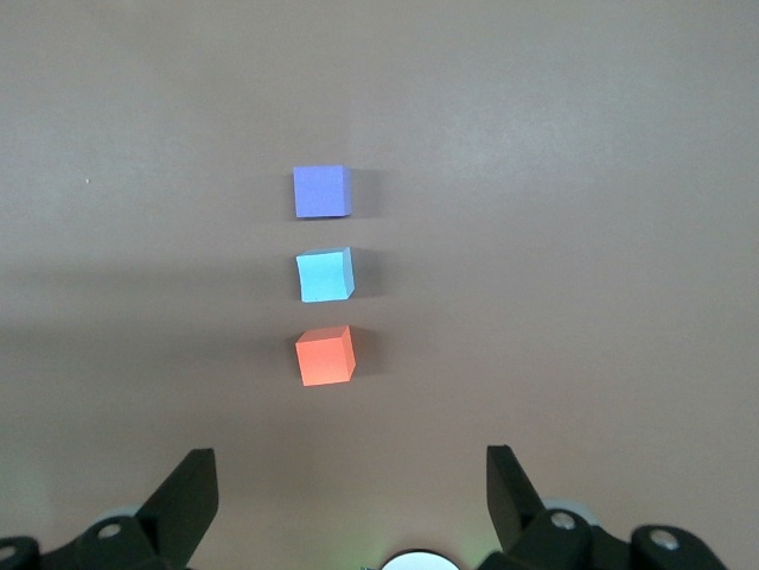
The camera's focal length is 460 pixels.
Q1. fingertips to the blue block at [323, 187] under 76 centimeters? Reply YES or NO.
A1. YES

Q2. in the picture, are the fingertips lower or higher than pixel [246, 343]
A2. lower

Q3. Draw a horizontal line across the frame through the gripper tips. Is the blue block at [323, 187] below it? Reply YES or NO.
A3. NO

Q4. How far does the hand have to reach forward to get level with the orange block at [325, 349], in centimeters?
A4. 42.5

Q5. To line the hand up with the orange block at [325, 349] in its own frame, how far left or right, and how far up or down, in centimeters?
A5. left: 5.9 / down: 7.1

